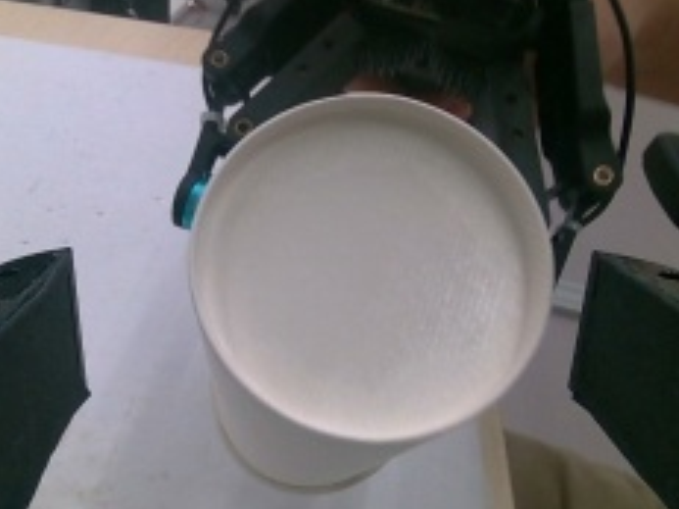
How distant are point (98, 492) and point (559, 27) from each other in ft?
0.69

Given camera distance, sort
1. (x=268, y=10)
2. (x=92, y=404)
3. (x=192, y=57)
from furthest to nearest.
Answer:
(x=192, y=57)
(x=92, y=404)
(x=268, y=10)

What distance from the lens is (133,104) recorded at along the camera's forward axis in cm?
42.5

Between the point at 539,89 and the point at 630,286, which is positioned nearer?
the point at 630,286

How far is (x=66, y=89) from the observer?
424mm

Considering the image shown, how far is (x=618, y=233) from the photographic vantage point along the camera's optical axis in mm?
1458

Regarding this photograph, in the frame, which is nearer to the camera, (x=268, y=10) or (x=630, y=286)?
(x=630, y=286)

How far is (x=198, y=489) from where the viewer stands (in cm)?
22.5

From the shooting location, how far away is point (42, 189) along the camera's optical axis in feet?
1.11

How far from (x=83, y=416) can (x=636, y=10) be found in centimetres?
27.1

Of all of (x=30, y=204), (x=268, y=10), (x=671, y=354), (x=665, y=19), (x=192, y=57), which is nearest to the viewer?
(x=671, y=354)

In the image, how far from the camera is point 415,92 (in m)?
0.18

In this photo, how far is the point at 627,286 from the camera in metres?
0.09

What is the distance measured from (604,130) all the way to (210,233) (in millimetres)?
124

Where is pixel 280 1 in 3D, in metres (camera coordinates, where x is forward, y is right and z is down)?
(0.183, -0.017, -0.072)

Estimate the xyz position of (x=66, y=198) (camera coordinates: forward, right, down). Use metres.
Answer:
(0.337, -0.150, -0.031)

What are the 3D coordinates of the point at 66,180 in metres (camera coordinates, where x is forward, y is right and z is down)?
(0.349, -0.155, -0.042)

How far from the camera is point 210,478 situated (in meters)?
0.23

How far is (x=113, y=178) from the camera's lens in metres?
0.36

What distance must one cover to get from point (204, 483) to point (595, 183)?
0.535 ft

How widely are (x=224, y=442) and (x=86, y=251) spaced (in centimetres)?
12.9

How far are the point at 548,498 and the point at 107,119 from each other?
34.8 centimetres

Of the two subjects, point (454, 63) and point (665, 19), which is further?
point (665, 19)
